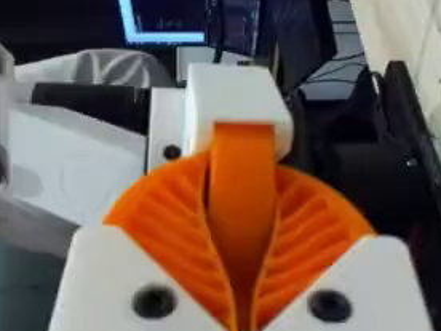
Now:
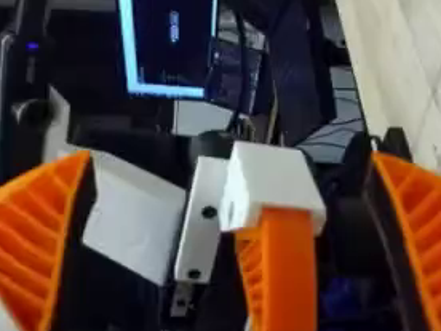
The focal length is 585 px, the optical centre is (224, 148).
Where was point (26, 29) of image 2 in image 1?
out of view
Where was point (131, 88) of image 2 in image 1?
[130, 38]
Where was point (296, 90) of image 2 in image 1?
[294, 28]
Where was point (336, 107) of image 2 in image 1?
[336, 42]
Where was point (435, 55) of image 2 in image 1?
out of view
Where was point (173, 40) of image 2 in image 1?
out of view
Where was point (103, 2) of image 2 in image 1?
out of view
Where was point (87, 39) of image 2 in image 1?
out of view
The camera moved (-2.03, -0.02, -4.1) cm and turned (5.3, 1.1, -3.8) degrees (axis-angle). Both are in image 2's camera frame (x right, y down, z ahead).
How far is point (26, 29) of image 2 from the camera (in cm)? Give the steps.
In image 1: out of view, so can't triangulate
Depth ≈ 32.0 cm
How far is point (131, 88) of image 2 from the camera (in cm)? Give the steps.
In image 1: (130, 38)
Lens distortion: small
Corrected for the turn = (130, 38) rotated by (-5.3, -1.1, 3.8) degrees = (125, 87)
Parallax in x = 125 - 131 = -6 px, too small to triangulate
Depth ≈ 242.9 cm
